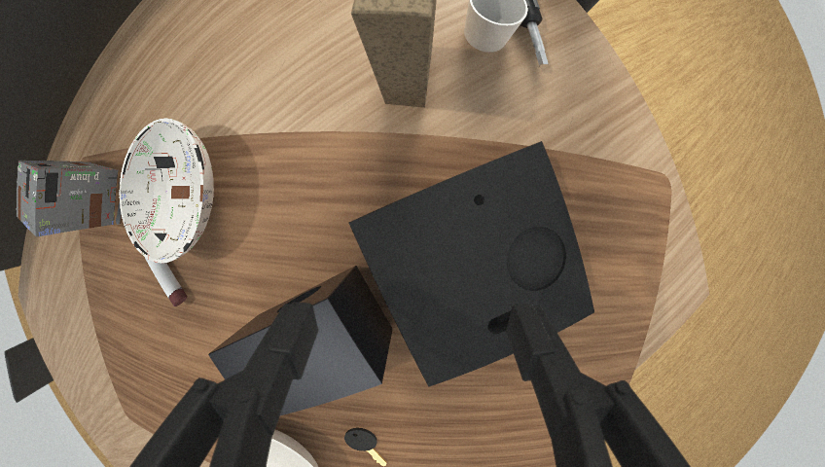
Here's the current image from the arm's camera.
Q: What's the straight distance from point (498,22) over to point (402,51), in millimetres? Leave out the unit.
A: 112
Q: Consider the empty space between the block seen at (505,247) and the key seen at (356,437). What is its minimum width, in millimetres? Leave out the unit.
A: 90
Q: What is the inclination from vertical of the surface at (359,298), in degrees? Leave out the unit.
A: 0
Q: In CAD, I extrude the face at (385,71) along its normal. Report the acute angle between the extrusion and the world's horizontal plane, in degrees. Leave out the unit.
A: 0
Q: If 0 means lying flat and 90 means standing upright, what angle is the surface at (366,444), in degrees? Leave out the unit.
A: 0
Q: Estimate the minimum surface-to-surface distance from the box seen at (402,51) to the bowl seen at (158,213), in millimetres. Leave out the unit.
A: 117
